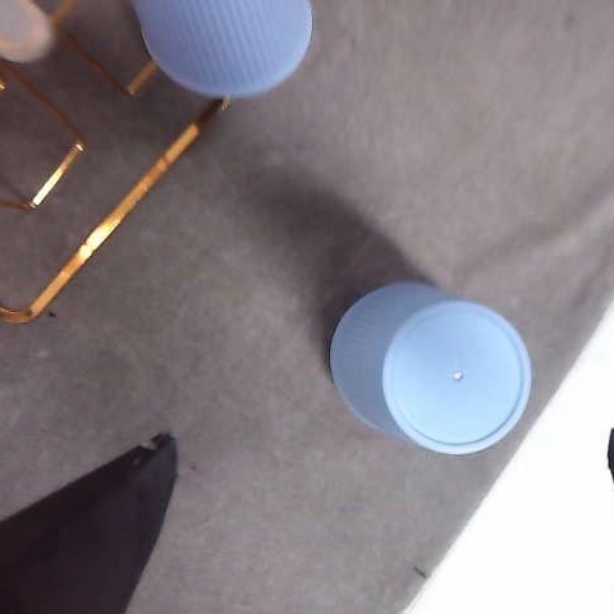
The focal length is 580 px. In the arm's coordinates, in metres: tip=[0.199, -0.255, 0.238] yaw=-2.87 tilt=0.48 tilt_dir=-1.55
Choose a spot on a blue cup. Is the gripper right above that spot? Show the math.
Blue cup: pixel (431, 370)
Going straight down, the gripper lands at: (351, 401)
Gap right in the image ≈ 0.024 m
Gap up in the image ≈ 0.016 m
Image right, in the arm's axes = (cos(yaw), sin(yaw)) = (cos(-2.87), sin(-2.87)) = (-0.963, -0.268)
Image up, in the arm's axes = (-sin(yaw), cos(yaw)) = (0.268, -0.963)
Move = gap right · image right + gap up · image up = 0.024 · (-0.963, -0.268) + 0.016 · (0.268, -0.963) = (-0.019, -0.022) m
New position = tip + move = (0.199, -0.255) + (-0.019, -0.022) = (0.180, -0.277) m
Length of the move = √((-0.019)² + (-0.022)²) = 0.029 m
Lined up (within 0.02 m)? 0.029 ≥ 0.02, so no
